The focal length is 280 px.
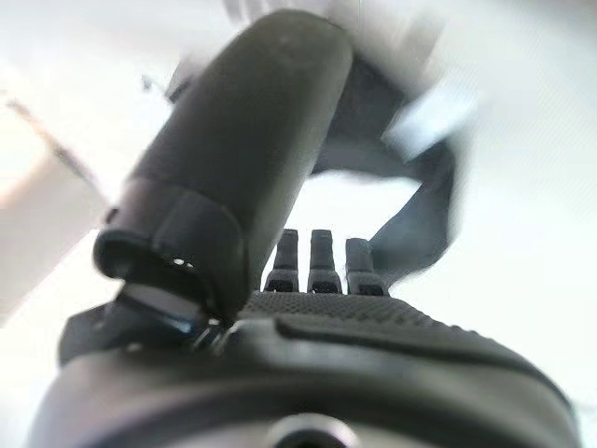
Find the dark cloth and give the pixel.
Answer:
(423, 210)

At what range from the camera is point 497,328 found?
47.7 cm
